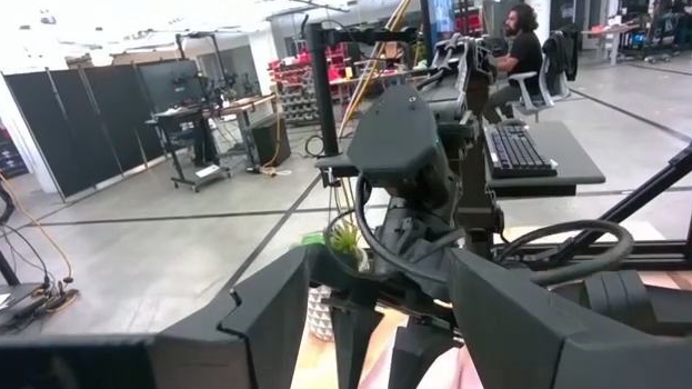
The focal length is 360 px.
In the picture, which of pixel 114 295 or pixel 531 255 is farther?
pixel 114 295

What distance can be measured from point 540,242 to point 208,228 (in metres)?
3.12

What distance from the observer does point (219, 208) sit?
376.1 centimetres

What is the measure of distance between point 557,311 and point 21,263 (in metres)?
4.24

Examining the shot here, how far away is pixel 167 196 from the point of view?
4460mm

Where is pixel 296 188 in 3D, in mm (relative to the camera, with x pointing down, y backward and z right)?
(-65, -3937, -547)

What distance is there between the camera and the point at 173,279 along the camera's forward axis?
2.62 m

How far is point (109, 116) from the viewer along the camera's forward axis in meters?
4.89

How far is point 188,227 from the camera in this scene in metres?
3.44

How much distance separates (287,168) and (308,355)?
4.14 m

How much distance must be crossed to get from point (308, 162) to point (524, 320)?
4.68 m

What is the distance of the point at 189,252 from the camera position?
9.752ft

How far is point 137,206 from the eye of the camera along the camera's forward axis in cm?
428.4

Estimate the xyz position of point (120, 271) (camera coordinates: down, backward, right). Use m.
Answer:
(0.621, -2.859, -1.812)

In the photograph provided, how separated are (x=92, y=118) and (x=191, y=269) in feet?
11.15

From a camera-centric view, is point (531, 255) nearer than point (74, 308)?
Yes

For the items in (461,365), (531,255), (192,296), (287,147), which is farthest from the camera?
(287,147)

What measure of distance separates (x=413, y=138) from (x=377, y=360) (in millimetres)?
432

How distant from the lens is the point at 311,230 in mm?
2966

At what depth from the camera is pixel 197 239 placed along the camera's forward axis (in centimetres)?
317.3

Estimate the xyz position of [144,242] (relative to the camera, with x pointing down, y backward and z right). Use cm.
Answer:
(44.5, -328.1, -184.8)

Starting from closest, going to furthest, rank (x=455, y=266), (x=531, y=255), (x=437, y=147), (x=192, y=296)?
1. (x=455, y=266)
2. (x=437, y=147)
3. (x=531, y=255)
4. (x=192, y=296)

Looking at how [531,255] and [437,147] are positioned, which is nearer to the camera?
[437,147]
